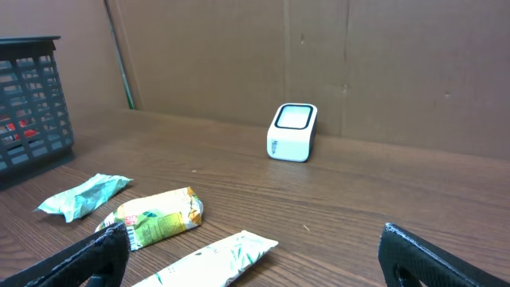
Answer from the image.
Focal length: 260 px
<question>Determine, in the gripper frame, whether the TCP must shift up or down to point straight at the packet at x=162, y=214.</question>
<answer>down</answer>
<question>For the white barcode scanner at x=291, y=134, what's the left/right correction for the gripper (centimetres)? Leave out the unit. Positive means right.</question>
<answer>+7.4</answer>
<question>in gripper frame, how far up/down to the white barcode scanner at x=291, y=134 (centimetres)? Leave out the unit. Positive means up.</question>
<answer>-13.0</answer>
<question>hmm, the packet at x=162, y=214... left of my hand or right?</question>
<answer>left</answer>
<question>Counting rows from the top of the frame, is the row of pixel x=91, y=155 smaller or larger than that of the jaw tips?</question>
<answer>Smaller</answer>
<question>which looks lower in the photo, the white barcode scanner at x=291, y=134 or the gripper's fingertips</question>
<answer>The gripper's fingertips</answer>
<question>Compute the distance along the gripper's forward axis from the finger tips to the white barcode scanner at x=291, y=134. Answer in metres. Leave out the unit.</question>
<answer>0.409</answer>
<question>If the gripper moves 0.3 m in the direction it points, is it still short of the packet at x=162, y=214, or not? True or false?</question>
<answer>False</answer>
